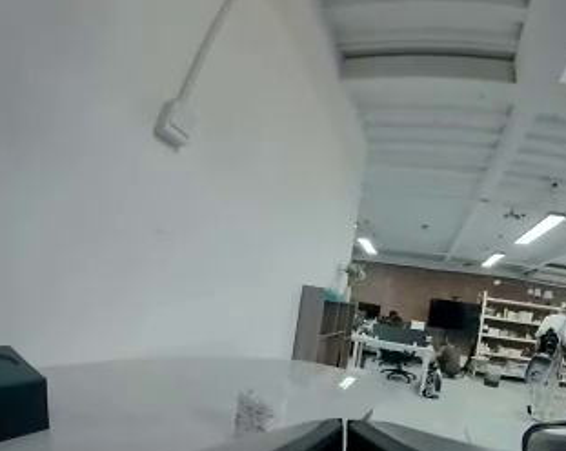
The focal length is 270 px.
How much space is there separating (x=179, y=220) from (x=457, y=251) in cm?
403.2

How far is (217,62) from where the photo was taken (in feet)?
2.652

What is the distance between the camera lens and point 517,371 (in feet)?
9.187

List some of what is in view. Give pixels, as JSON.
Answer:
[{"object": "tiny clear box", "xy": [250, 413]}]

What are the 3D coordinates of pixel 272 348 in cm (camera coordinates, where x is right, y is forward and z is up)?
(-6.4, 116.1, -54.5)

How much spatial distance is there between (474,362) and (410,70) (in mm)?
3966

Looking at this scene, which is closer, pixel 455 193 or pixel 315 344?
pixel 315 344

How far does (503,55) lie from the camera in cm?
127.4

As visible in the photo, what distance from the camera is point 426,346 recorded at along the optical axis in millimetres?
3000

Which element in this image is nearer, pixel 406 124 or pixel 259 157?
pixel 259 157

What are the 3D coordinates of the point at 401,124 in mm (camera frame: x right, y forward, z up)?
(964, 2206, 899)

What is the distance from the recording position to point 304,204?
1.406 metres

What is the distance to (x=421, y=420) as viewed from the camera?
208.5 centimetres

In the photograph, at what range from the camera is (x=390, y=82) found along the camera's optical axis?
1642 millimetres

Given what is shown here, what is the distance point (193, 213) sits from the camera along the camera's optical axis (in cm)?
77.9

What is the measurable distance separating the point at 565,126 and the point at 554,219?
1.032 meters

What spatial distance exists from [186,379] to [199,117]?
666 millimetres

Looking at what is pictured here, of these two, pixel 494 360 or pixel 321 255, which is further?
pixel 494 360
